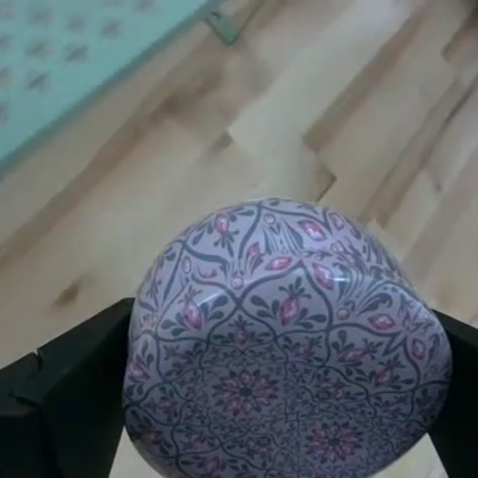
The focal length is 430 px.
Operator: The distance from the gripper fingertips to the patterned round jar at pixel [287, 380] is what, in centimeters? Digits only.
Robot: 3.2
